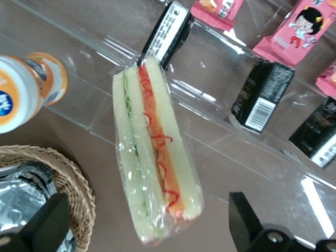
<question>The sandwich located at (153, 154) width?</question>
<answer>approx. 5.3 centimeters</answer>
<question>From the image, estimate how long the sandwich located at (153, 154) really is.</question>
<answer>approx. 14.6 centimeters</answer>
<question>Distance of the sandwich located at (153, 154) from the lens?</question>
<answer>approx. 20.6 centimeters</answer>
